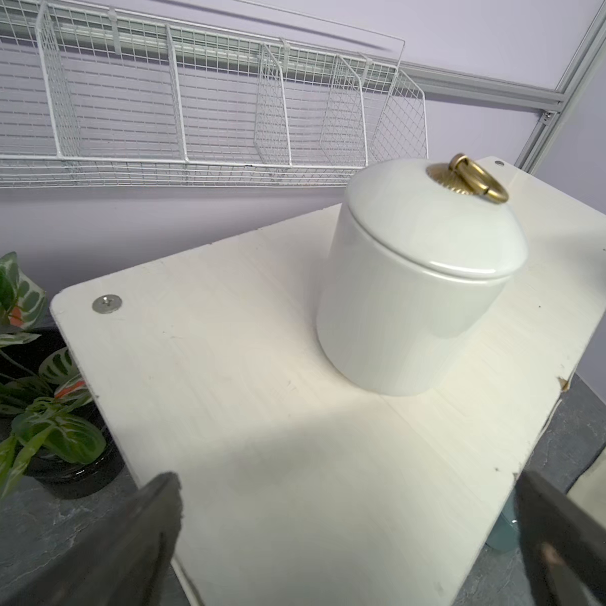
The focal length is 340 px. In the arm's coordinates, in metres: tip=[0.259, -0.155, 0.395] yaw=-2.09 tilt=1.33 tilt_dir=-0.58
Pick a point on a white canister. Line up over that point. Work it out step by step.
White canister: at (428, 251)
Spot straight below the gripper: (316, 536)
Error right in the picture ≈ 0.019 m
Error up in the picture ≈ 0.055 m
Picture right, in the arm's axes = (cos(yaw), sin(yaw)) = (cos(-2.09), sin(-2.09)) = (-0.496, -0.868)
Picture up, in the arm's axes = (-sin(yaw), cos(yaw)) = (0.868, -0.496)
Move = error right × picture right + error up × picture up = 0.019 × (-0.496, -0.868) + 0.055 × (0.868, -0.496) = (0.038, -0.044) m
Goal = tip + move = (0.259, -0.155) + (0.038, -0.044) = (0.297, -0.199) m
Length of the move = √(0.038² + (-0.044)²) = 0.058 m
Lined up before the move (within 0.02 m)? 0.058 ≥ 0.02, so no
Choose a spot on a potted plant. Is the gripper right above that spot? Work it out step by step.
Potted plant: at (0, 392)
Spot straight below the gripper: (316, 536)
Error right in the picture ≈ -0.258 m
Error up in the picture ≈ 0.138 m
Picture right, in the arm's axes = (cos(yaw), sin(yaw)) = (cos(-2.09), sin(-2.09)) = (-0.496, -0.868)
Picture up, in the arm's axes = (-sin(yaw), cos(yaw)) = (0.868, -0.496)
Move = error right × picture right + error up × picture up = -0.258 × (-0.496, -0.868) + 0.138 × (0.868, -0.496) = (0.248, 0.155) m
Goal = tip + move = (0.259, -0.155) + (0.248, 0.155) = (0.507, 0.000) m
Length of the move = √(0.248² + 0.155²) = 0.292 m
Lined up (within 0.02 m)? 0.292 ≥ 0.02, so no
